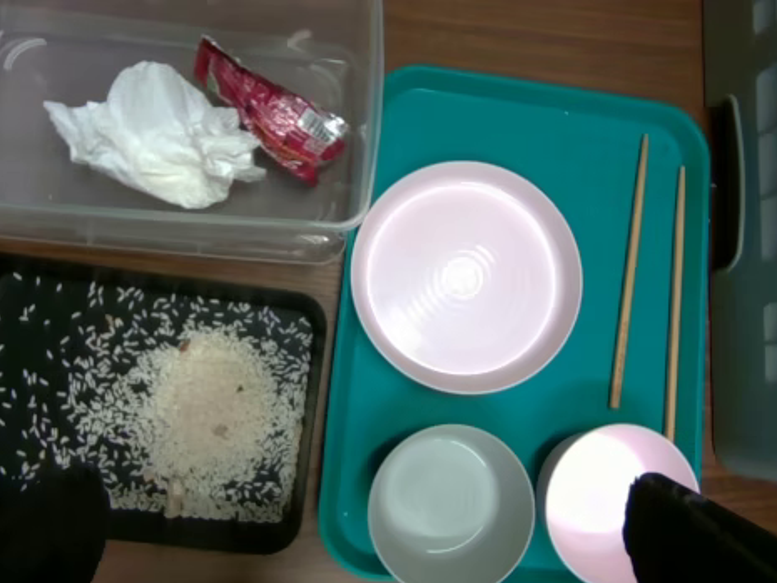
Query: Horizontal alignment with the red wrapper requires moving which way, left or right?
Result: left
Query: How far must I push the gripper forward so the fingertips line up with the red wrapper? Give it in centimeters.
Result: 36.6 centimetres
